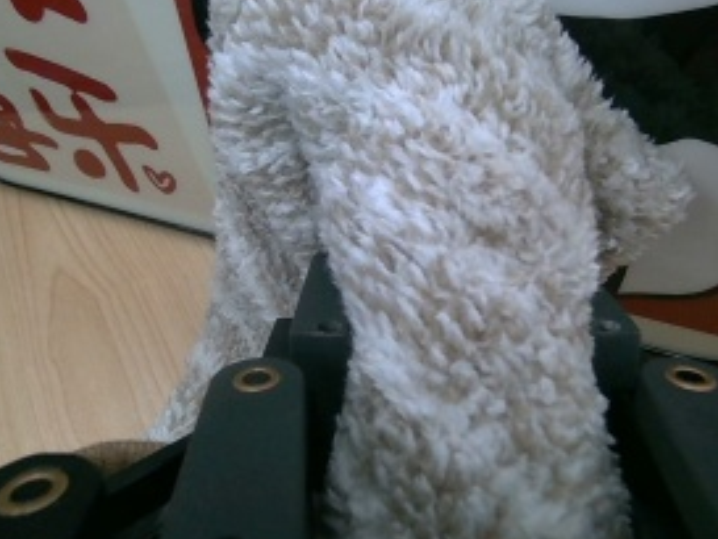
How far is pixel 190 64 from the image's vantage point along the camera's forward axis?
0.458 ft

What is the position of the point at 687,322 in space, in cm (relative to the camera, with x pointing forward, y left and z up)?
(13.4, -8.0, -1.3)

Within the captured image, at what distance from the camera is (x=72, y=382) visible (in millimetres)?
195

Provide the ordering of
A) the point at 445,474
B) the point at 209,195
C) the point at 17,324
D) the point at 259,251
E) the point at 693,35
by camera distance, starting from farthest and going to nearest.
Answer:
the point at 17,324 > the point at 209,195 > the point at 259,251 > the point at 693,35 > the point at 445,474

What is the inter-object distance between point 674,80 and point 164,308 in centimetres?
16.4

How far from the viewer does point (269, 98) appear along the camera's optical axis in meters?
0.095

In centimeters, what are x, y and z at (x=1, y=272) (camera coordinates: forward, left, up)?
(22.6, 13.6, -0.1)

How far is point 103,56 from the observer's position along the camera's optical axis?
0.499 feet

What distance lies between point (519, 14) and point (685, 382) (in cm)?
5.5

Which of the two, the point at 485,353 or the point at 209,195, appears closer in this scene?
the point at 485,353

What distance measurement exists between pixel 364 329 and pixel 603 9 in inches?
2.68

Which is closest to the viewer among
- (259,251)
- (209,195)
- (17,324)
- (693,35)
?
(693,35)

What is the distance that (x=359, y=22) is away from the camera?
3.28 inches

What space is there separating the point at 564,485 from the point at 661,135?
0.055 metres

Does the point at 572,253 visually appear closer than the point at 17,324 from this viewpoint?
Yes

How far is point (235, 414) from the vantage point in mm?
67

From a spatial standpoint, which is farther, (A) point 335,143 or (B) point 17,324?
(B) point 17,324

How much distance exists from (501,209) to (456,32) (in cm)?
2.7

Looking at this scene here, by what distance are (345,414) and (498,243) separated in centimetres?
3.0

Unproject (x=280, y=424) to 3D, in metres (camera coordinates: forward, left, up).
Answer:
(0.065, 0.009, -0.017)

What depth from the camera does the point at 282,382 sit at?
0.073 metres

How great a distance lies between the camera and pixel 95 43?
0.149 meters

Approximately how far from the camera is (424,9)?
0.081 m
